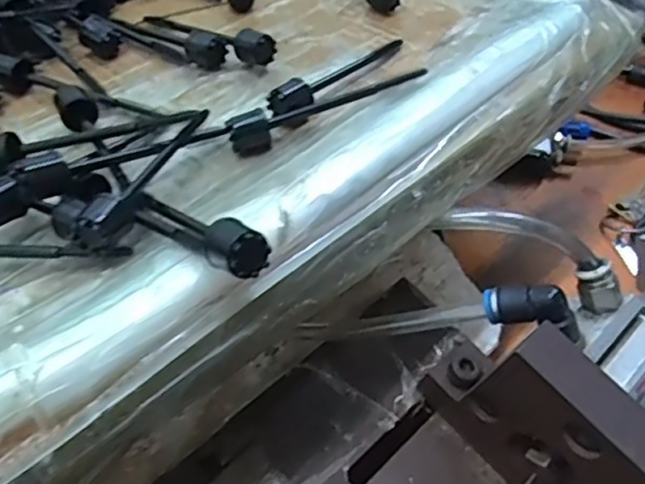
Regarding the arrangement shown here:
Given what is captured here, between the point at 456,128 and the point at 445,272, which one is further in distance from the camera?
the point at 445,272

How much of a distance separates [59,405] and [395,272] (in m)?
0.19

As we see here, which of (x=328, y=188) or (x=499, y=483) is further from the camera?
(x=499, y=483)

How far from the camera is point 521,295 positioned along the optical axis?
0.23 meters

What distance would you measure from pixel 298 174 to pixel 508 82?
0.11 meters

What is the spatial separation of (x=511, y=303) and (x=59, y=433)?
15.6 centimetres

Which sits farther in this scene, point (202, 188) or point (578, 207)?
point (578, 207)

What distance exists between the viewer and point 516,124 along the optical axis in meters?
0.28

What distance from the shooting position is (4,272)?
0.21 metres

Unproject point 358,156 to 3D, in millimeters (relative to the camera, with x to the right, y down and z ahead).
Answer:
(13, -31, 231)

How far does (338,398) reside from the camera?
0.878ft

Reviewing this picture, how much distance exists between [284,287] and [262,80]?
0.13 metres

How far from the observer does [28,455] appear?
0.531 ft

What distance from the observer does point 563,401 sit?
21.0 centimetres

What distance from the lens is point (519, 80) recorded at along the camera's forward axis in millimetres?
282

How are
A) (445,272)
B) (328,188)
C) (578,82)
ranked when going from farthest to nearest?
1. (445,272)
2. (578,82)
3. (328,188)

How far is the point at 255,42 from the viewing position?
0.29 m

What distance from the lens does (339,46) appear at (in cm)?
31.6

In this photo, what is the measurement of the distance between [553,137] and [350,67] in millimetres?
218

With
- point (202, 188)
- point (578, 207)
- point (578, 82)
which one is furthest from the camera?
point (578, 207)

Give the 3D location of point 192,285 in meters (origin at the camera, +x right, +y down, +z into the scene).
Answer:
(-0.038, 0.013, 0.189)

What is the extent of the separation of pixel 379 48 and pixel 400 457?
0.19 meters

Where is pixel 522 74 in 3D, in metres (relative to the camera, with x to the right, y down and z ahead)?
(0.088, -0.074, 0.283)
